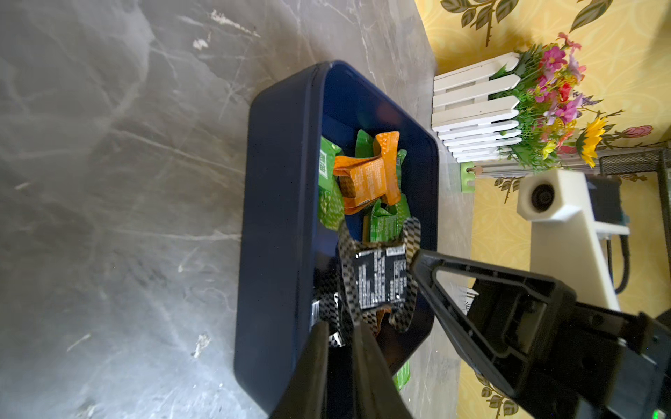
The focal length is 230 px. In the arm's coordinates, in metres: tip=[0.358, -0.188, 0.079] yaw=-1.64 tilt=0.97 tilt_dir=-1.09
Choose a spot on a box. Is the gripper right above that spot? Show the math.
Box: at (276, 217)
Spot straight below the gripper: (291, 314)
Error right in the image ≈ 0.003 m
Error up in the image ≈ 0.043 m
Image right, in the arm's axes = (cos(yaw), sin(yaw)) = (cos(-1.64), sin(-1.64)) = (-0.069, -0.998)
Image up, in the arm's axes = (-sin(yaw), cos(yaw)) = (0.998, -0.069)
Move = error right × image right + error up × image up = 0.003 × (-0.069, -0.998) + 0.043 × (0.998, -0.069) = (0.043, -0.006) m
Target = tip + move = (0.358, -0.188) + (0.043, -0.006) = (0.401, -0.194) m
Length of the move = √(0.043² + (-0.006)²) = 0.043 m
Lined up (within 0.02 m)? 0.043 ≥ 0.02, so no
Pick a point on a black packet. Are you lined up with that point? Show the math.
Black packet: at (378, 279)
Spot straight below the gripper: (291, 314)
Error right in the image ≈ 0.069 m
Error up in the image ≈ 0.000 m
Image right, in the arm's axes = (cos(yaw), sin(yaw)) = (cos(-1.64), sin(-1.64)) = (-0.069, -0.998)
Image up, in the arm's axes = (-sin(yaw), cos(yaw)) = (0.998, -0.069)
Move = error right × image right + error up × image up = 0.069 × (-0.069, -0.998) + 0.000 × (0.998, -0.069) = (-0.005, -0.069) m
Target = tip + move = (0.358, -0.188) + (-0.005, -0.069) = (0.353, -0.257) m
Length of the move = √((-0.005)² + (-0.069)²) = 0.069 m
Lined up (within 0.02 m)? 0.069 ≥ 0.02, so no
